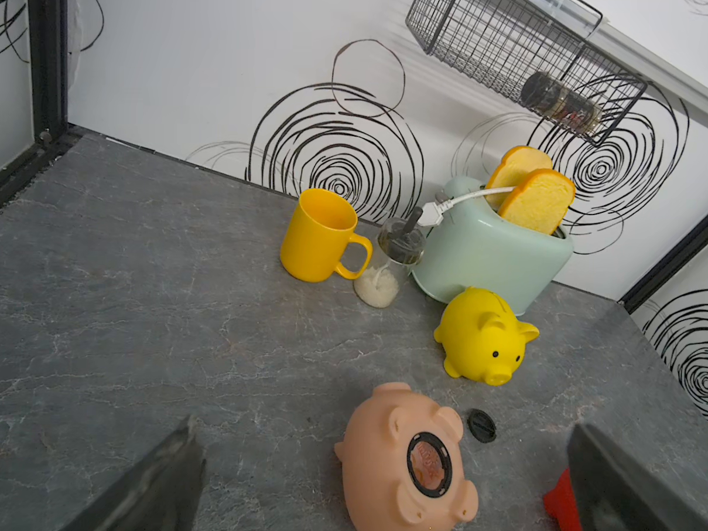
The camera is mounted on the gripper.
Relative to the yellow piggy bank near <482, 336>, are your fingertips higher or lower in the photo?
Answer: lower
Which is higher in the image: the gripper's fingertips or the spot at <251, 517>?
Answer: the gripper's fingertips
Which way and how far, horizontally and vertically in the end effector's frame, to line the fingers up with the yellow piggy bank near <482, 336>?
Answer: 12.2cm right, 25.3cm down
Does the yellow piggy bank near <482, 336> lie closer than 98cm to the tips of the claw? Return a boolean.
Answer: true
